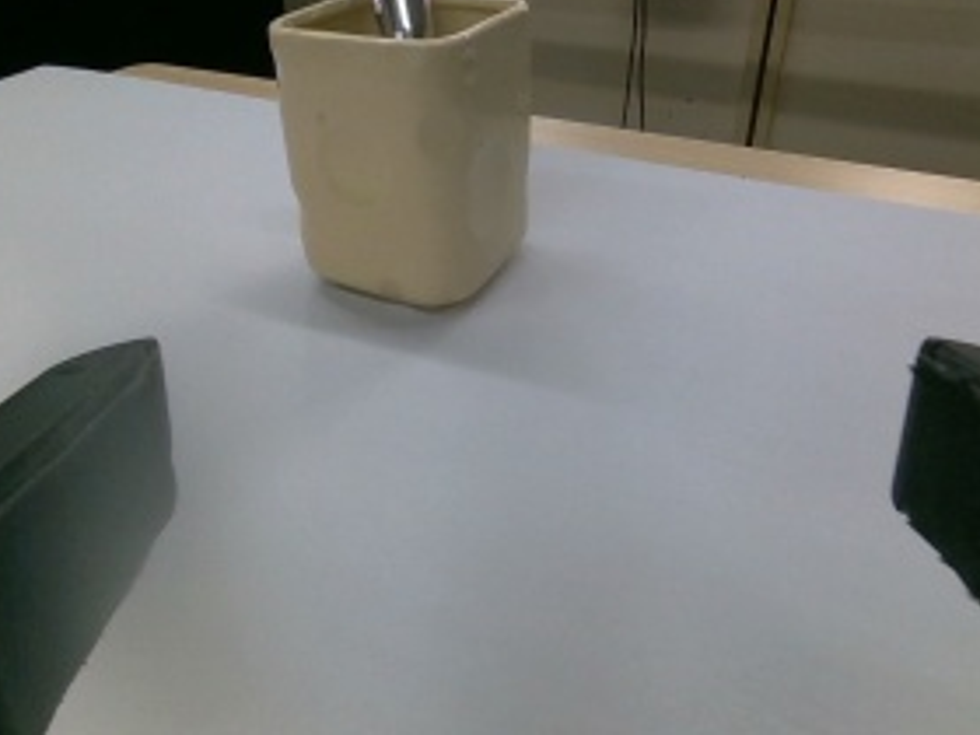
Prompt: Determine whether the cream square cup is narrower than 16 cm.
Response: yes

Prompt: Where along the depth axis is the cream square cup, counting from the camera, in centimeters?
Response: 26.6 cm

